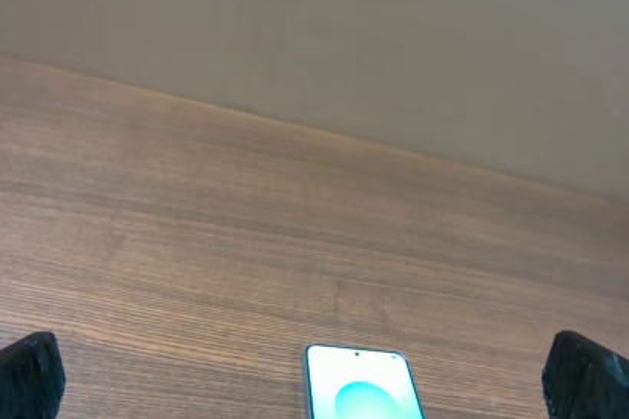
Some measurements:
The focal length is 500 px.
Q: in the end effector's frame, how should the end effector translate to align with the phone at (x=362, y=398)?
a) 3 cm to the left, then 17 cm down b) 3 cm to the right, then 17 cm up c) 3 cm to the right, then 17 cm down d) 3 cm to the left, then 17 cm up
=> c
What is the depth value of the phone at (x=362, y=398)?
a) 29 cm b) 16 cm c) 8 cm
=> a
